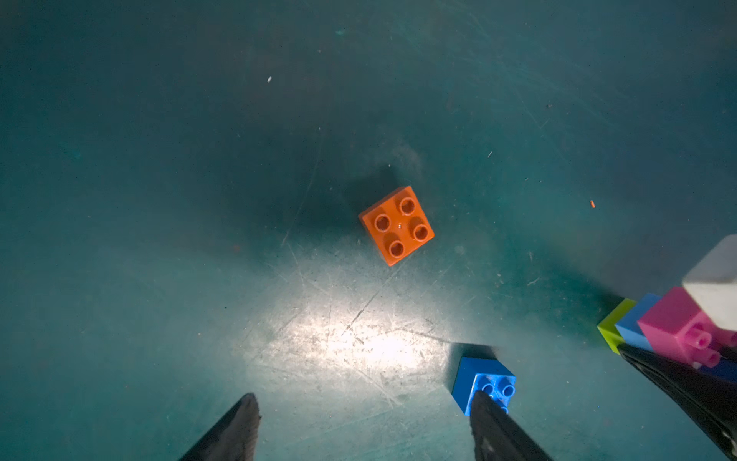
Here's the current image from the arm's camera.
How far is the orange brick seen at (397, 226) from me, looking through this camera?
=> approximately 14.4 cm
What's the depth to the joined bricks seen at (632, 325)?
=> approximately 17.7 cm
Measured from the camera, is point (539, 232) farther than point (218, 139)?
=> yes
How far do you reckon the orange brick seen at (397, 226) is from the joined bricks seen at (632, 325)?
=> approximately 18.0 cm
What's nearer the camera in this picture, point (226, 430) or point (423, 144)?
=> point (226, 430)
What's the distance to point (408, 45) from the camera position?
=> approximately 14.3 cm
